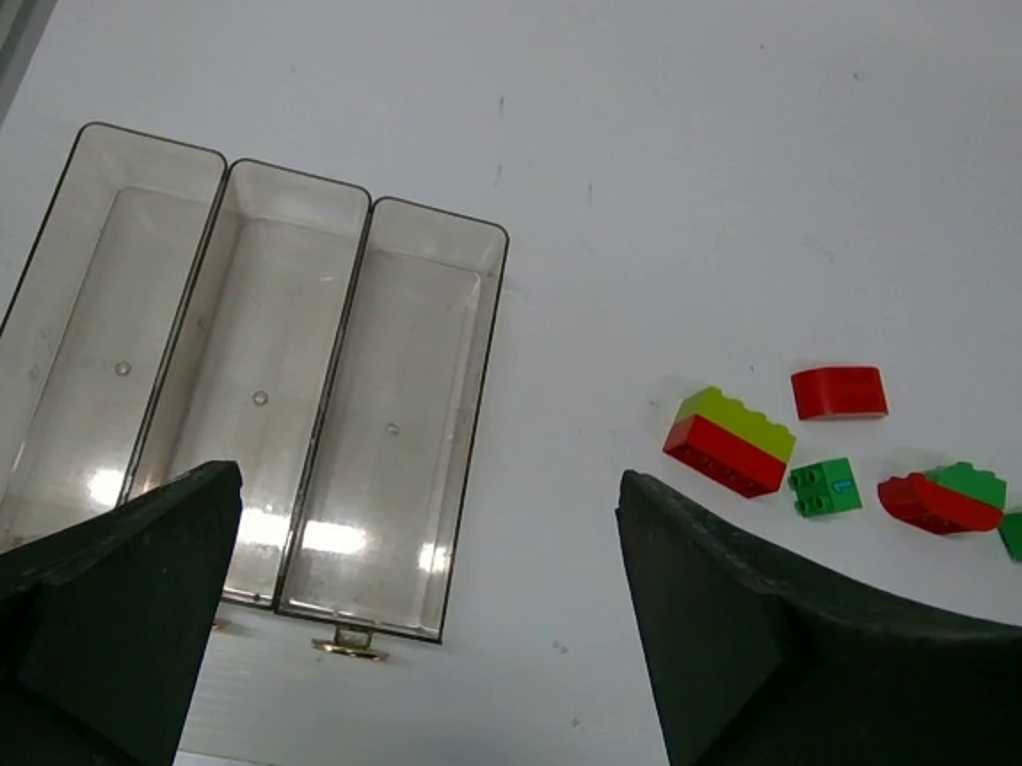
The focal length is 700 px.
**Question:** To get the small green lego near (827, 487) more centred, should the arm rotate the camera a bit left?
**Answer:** no

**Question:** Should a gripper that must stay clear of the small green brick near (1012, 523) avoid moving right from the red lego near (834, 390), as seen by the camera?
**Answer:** yes

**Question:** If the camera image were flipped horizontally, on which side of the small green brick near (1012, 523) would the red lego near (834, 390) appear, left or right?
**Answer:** right

